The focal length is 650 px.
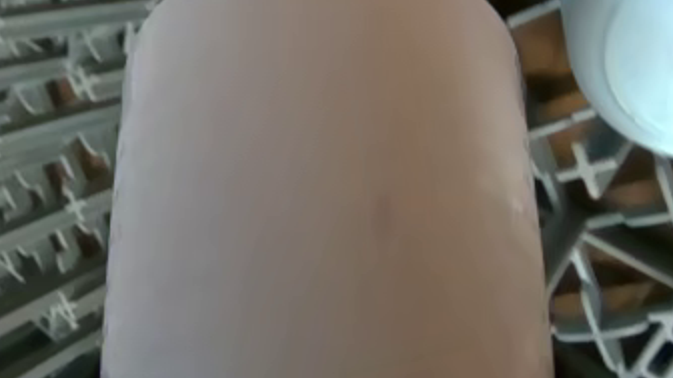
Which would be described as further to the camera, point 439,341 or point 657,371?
point 657,371

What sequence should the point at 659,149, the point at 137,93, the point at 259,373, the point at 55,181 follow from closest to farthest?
the point at 259,373, the point at 137,93, the point at 659,149, the point at 55,181

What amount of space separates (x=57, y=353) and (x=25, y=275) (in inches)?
3.49

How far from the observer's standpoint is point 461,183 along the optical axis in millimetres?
82

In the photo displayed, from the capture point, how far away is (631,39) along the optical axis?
11.2cm

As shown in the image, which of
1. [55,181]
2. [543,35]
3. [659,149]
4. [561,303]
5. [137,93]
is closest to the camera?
[137,93]

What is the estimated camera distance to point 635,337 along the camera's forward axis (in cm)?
22.7

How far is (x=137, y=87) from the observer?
0.094m

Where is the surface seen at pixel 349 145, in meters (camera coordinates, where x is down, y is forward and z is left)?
(-0.005, 0.078, -0.002)

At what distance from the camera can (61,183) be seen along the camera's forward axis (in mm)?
393

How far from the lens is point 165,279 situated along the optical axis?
7.8 cm

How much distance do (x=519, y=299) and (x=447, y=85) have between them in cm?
2.9

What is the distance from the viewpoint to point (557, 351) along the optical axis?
9.4 centimetres

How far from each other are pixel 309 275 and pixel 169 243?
0.060 feet

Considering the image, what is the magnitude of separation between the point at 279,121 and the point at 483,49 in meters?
0.034

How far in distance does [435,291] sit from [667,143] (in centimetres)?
7.3

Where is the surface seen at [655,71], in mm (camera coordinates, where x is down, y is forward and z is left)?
(-21, 113, -56)

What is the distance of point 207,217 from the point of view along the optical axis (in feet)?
0.255

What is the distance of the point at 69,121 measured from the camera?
0.298 meters

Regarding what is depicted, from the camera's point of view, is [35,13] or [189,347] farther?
[35,13]

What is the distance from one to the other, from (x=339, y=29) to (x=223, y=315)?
0.038m

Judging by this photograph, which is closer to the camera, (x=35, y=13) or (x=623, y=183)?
(x=623, y=183)

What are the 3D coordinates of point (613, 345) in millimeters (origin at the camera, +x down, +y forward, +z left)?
(55, 228, -97)
